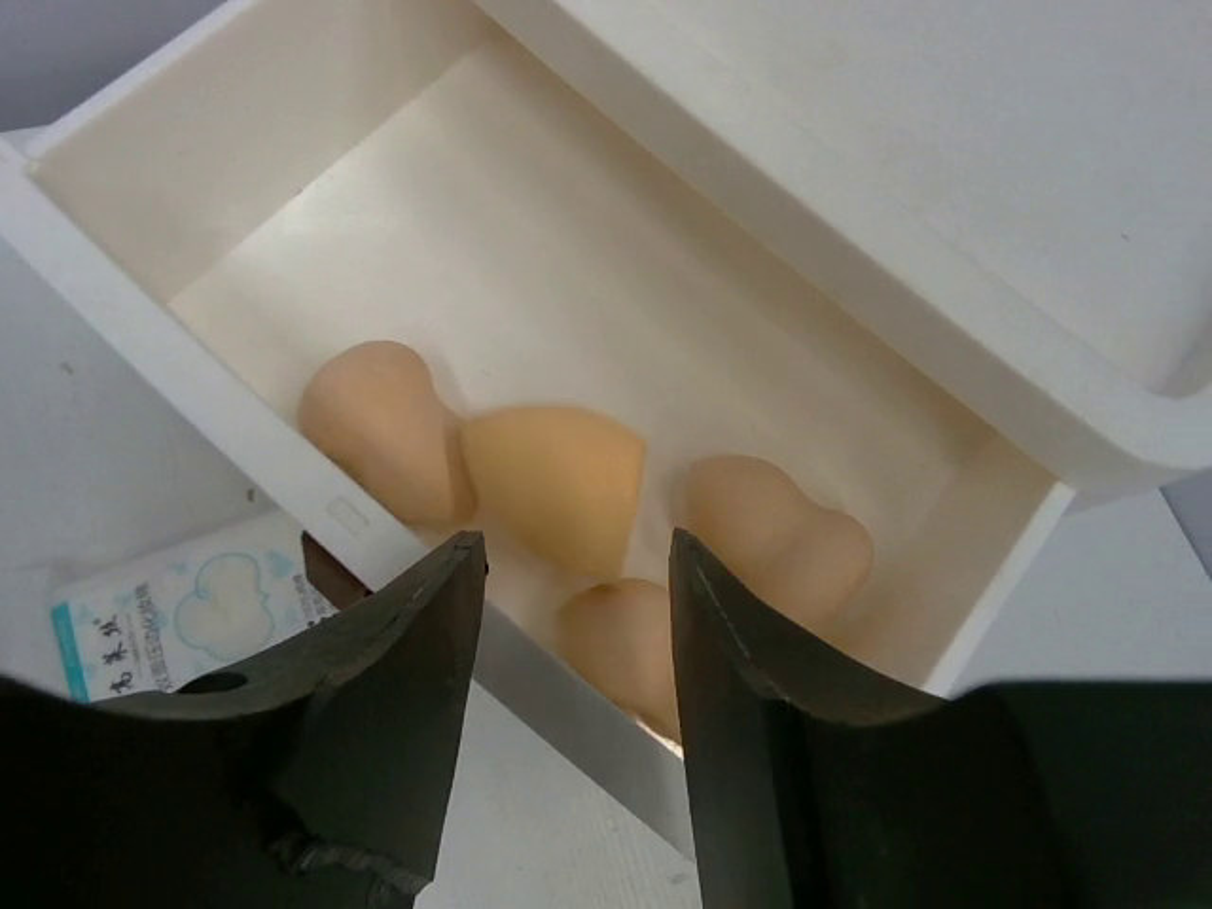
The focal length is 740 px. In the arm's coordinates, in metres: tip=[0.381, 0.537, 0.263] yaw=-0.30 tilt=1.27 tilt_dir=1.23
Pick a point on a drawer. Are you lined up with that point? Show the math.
Drawer: pixel (173, 360)
Where the gripper would land, going straight down: (554, 604)
Error right in the picture: about -0.089 m
Error up in the picture: about 0.041 m
Picture right, in the arm's axes = (cos(yaw), sin(yaw)) = (cos(-0.30), sin(-0.30)) = (0.955, -0.296)
Picture up, in the arm's axes = (-sin(yaw), cos(yaw)) = (0.296, 0.955)
Move = error right * picture right + error up * picture up = -0.089 * (0.955, -0.296) + 0.041 * (0.296, 0.955) = (-0.073, 0.065) m
Target = tip + move = (0.381, 0.537) + (-0.073, 0.065) = (0.308, 0.602) m
Distance to move = sqrt((-0.073)^2 + 0.065^2) = 0.098 m
Lined up (within 0.02 m)? 0.098 >= 0.02, so no
